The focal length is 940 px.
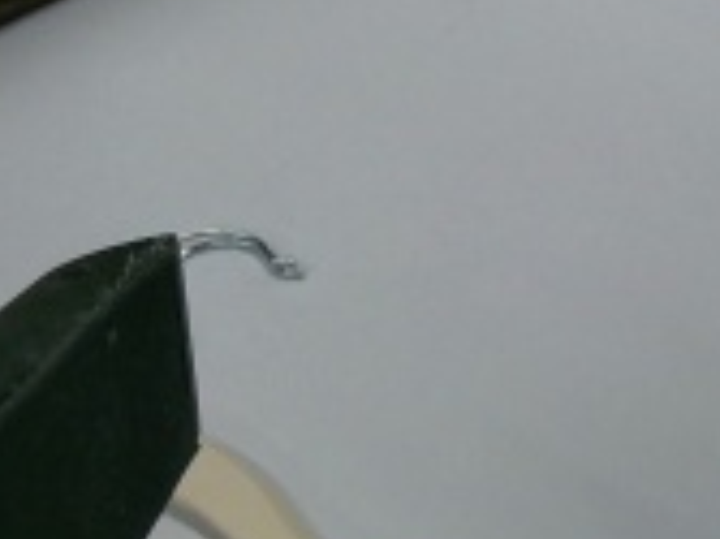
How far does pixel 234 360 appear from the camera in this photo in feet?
1.00

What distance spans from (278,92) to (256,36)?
4.8cm

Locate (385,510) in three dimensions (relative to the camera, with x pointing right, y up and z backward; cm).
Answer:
(0.8, -6.5, -26.0)

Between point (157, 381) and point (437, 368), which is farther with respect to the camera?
point (437, 368)

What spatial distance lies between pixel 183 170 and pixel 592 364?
0.18 m

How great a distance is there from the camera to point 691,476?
0.25 meters

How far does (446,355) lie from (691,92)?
0.17 meters

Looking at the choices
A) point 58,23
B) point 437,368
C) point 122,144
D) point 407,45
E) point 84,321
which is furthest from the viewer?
point 58,23

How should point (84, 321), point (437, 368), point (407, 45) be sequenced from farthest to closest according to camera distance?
point (407, 45) → point (437, 368) → point (84, 321)

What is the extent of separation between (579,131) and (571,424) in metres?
0.14

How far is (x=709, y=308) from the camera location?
0.29m

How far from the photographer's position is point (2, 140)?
406 mm

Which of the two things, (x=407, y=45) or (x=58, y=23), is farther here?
(x=58, y=23)

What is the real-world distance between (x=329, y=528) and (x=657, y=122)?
205 mm

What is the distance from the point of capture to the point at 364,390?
0.29 meters

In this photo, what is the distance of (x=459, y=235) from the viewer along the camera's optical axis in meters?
0.33

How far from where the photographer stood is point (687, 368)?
27.6 centimetres

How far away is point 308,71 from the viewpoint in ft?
1.36

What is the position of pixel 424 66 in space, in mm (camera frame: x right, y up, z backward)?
(29, 89, -407)

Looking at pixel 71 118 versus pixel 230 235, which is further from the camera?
pixel 71 118

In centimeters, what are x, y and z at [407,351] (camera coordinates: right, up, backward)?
(1.6, -2.5, -29.8)

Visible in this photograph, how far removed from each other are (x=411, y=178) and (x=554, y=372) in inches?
4.16

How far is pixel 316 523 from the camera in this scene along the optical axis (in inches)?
10.28
